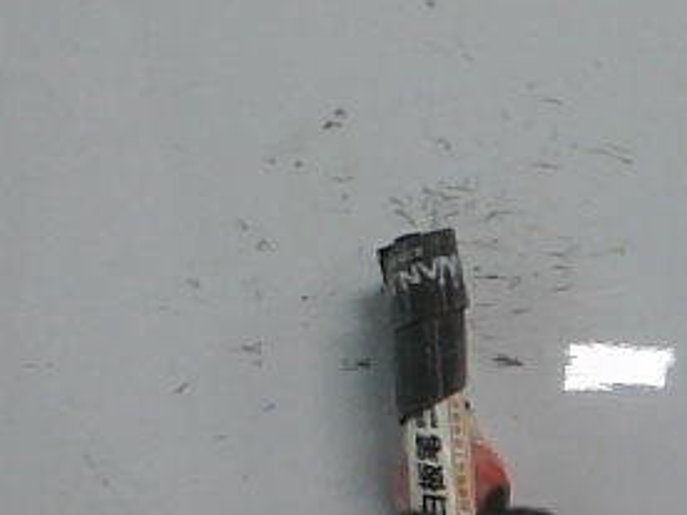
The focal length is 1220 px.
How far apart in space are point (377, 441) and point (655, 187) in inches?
4.04

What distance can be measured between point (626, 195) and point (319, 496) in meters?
0.116

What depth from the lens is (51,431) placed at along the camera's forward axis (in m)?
0.335

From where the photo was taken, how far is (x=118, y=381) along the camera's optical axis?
335 millimetres

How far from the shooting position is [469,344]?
1.073ft

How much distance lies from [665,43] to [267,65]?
11.0 cm

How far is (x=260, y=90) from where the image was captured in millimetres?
342

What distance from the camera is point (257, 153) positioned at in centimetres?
33.9

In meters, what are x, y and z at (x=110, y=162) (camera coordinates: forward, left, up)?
(0.344, 0.063, 0.025)

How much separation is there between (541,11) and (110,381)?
154 mm

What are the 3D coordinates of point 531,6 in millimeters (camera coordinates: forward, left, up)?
(337, -52, 69)

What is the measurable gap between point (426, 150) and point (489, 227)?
0.089 feet

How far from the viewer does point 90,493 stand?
0.331m

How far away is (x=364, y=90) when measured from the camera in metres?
0.339

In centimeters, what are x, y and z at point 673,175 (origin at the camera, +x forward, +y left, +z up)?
(32.7, -9.0, 2.3)

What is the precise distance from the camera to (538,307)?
326mm

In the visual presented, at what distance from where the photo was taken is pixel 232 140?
341 mm

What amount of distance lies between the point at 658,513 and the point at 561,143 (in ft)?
0.341
